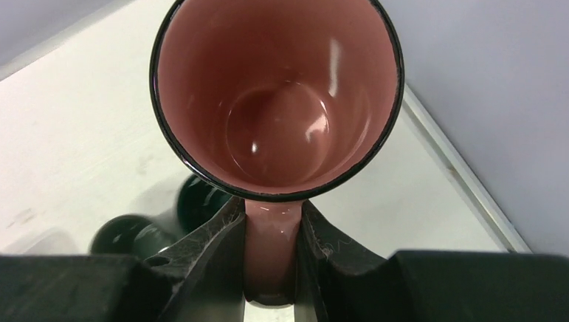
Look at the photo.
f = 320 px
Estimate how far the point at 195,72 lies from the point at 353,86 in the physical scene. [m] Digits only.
0.063

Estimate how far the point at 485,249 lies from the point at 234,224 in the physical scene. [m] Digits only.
0.412

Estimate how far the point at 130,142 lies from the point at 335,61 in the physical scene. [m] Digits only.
0.389

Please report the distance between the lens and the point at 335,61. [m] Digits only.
0.132

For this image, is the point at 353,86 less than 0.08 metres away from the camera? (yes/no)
no

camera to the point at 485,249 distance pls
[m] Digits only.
0.401

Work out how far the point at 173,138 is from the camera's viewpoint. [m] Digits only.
0.103

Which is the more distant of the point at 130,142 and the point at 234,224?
point at 130,142

